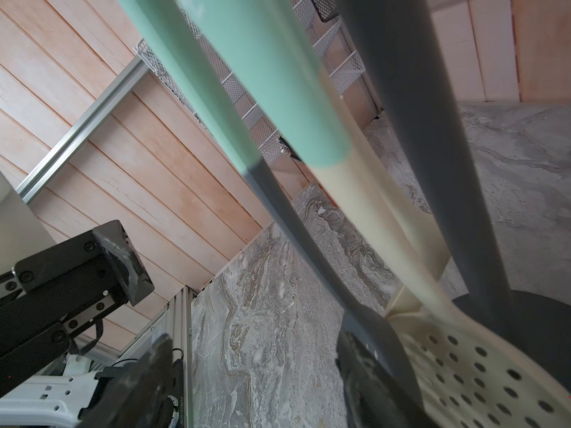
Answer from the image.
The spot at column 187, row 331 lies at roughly 545 millimeters from the camera.
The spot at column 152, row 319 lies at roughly 661 millimeters from the camera.
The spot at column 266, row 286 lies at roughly 488 millimeters from the camera.
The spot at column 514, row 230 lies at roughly 308 millimeters from the camera.
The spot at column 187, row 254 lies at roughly 632 millimeters from the camera.
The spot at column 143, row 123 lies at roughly 482 millimeters from the camera.
